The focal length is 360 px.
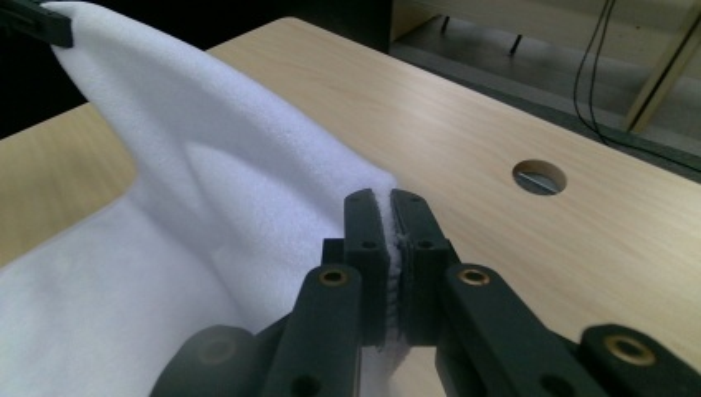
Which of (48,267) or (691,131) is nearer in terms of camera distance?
(48,267)

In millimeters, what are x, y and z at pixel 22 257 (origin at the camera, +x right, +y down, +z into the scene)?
(-318, 56, 347)

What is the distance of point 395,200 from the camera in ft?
0.390

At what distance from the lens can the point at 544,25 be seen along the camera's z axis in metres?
1.280

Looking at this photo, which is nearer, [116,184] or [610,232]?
[610,232]

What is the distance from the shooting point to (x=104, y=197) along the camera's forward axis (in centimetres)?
39.2

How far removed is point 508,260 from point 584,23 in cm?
128.2

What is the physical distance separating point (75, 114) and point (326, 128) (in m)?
0.376

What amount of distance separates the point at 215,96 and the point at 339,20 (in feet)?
3.933

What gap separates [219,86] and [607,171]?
1.163 feet

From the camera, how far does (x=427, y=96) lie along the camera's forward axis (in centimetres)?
45.2

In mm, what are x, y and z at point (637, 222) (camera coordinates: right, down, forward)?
(244, 20, 302)

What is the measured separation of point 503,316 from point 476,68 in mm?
1874

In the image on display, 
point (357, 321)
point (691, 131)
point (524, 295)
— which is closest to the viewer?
point (357, 321)

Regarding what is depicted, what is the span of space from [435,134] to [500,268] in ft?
0.572

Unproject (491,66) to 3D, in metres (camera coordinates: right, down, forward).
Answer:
(0.684, -0.634, 1.710)

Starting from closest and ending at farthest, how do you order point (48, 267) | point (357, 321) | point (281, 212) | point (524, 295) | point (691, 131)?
point (357, 321)
point (281, 212)
point (524, 295)
point (48, 267)
point (691, 131)

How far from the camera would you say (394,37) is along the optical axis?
197.0cm

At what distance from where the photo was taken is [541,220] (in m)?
0.312

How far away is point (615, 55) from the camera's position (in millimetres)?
1176

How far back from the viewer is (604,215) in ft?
1.013

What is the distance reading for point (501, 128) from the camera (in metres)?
0.399

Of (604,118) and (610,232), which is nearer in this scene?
(610,232)
